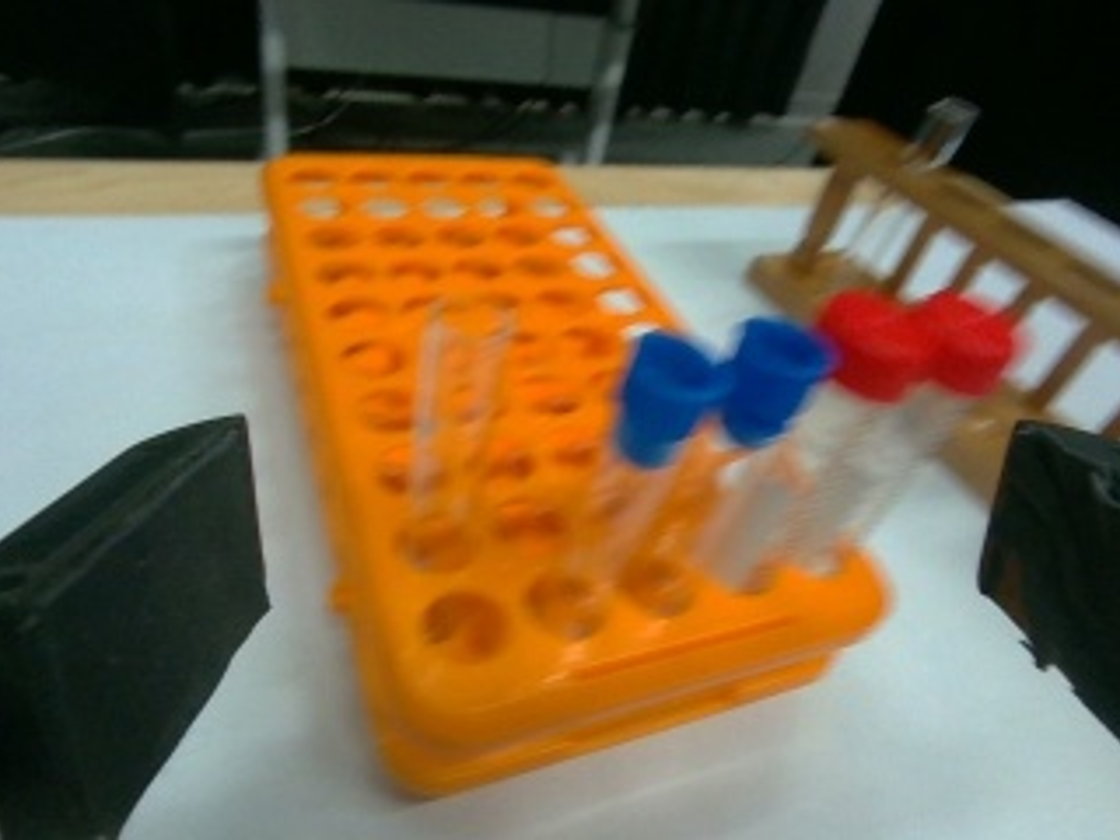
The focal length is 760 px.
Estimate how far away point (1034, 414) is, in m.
0.325
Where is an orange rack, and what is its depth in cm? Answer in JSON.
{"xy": [404, 232], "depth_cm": 27.4}
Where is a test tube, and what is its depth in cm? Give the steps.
Position in the image: (470, 323)
Edges: (413, 426), (485, 439)
Apparent size = √((485 - 413)² + (439 - 426)²) = 73 px
True size ≈ 1.4 cm
Distance = focal length · true size / apparent size = 760 · 1.4 / 73 = 14.6 cm
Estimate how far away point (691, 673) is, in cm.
16.3
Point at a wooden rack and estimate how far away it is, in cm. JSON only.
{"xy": [960, 204], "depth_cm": 30.8}
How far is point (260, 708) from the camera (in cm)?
18.3
